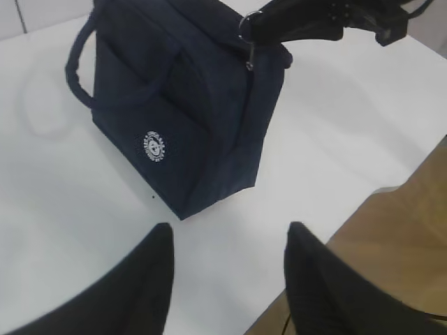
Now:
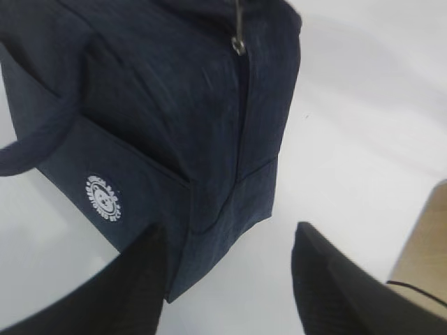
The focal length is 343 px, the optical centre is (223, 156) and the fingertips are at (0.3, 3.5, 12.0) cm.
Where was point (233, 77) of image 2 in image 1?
[244, 81]
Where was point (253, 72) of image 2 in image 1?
[255, 82]
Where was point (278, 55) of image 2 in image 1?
[271, 75]
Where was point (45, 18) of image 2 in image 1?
[151, 37]
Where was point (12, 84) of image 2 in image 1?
[103, 65]
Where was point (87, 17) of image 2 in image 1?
[179, 40]
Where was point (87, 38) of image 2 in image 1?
[177, 51]
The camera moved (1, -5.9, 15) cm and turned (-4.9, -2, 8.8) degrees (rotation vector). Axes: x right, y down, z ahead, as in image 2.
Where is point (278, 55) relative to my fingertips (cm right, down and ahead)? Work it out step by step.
Match in image 1: (271, 75)
Lens distortion: small, but the shift is too small to rely on once the turn is undone
Depth ~ 17.7 cm
Right of the camera = (x - centre x) * depth / focal length = (278 - 223) * 17.7 / 343 = 2.8 cm
Down from the camera = (y - centre y) * depth / focal length = (55 - 156) * 17.7 / 343 = -5.2 cm
Offset = (right, down, depth) - fingertips = (2.8, -5.2, 17.7) - (0.3, 3.5, 12.0) = (2.5, -8.7, 5.7) cm
Between the fingers? no
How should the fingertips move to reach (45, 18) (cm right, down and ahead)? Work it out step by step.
Match in image 1: (151, 37)
Lens distortion: small
With the camera's turn undone = (151, 37) rotated by (4.9, 2, -8.8) degrees = (141, 16)
Parallax in x = 141 - 45 = 96 px
Pixels from centre = 141 - 223 = -82 px
Depth = (focal length * move right - pixels from centre * move ahead) / parallax = (343 * 1 - (-82) * 15) / 96 = (343 - (-1230)) / 96 = 1573 / 96 = 16.4 cm
Right of the camera = (x - centre x) * depth / focal length = (45 - 223) * 16.4 / 343 = -8.5 cm
Down from the camera = (y - centre y) * depth / focal length = (18 - 156) * 16.4 / 343 = -6.6 cm
Offset = (right, down, depth) - fingertips = (-8.5, -6.6, 16.4) - (0.3, 3.5, 12.0) = (-8.8, -10.1, 4.4) cm
Between the fingers? no
